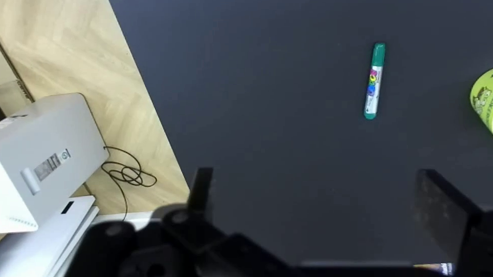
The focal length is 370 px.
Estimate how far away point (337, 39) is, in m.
0.557
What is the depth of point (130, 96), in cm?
158.9
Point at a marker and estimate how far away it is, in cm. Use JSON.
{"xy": [380, 47], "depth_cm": 53.7}
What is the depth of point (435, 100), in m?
0.570
